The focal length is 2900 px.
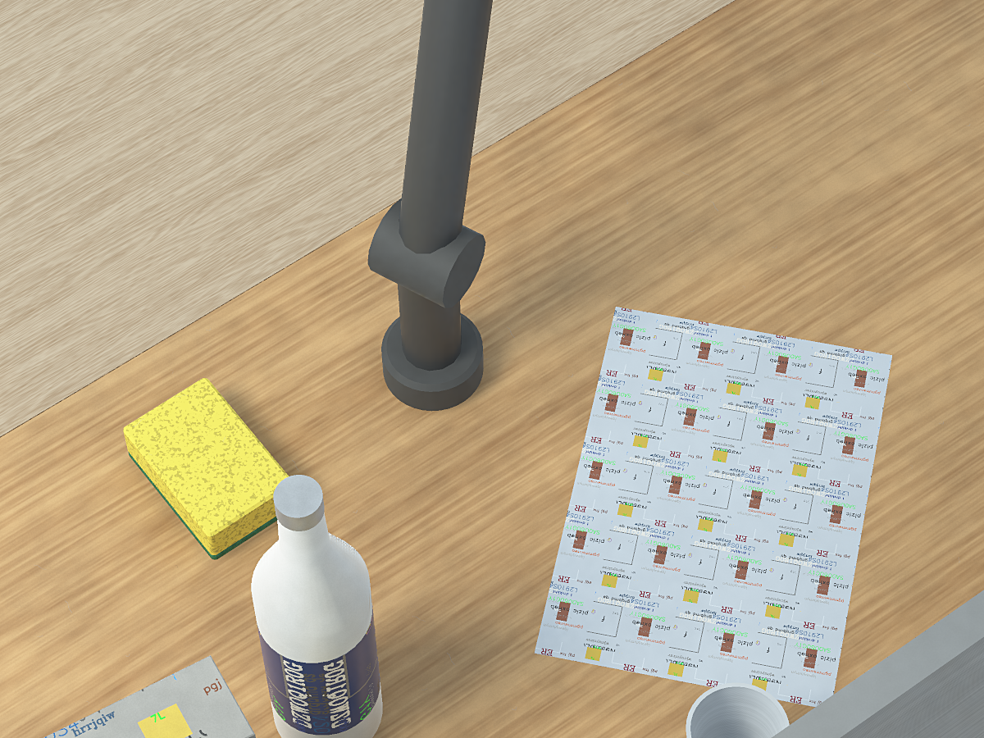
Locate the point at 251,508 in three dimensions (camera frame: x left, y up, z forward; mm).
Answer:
(171, -99, 2059)

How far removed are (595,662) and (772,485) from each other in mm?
193

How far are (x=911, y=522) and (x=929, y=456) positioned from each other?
2.28 inches

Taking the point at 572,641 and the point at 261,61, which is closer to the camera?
the point at 572,641

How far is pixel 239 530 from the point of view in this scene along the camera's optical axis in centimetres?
206.8

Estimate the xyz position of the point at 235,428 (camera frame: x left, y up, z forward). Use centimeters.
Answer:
(18.5, -4.3, 209.3)

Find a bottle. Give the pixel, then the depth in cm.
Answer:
[316, 623], 183.2 cm

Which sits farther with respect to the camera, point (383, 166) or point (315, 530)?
point (383, 166)

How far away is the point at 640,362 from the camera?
2.16 meters

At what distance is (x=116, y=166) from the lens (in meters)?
3.17

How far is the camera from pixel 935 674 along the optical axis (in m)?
1.45

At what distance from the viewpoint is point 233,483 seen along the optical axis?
2069mm

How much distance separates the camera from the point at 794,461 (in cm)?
211.6

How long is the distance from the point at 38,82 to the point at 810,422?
1368mm

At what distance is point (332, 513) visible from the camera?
6.884 feet

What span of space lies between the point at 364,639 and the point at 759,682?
1.006 ft

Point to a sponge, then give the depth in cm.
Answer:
(207, 466), 207.7 cm

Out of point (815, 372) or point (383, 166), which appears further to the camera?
point (383, 166)

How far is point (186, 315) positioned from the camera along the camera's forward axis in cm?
306.1
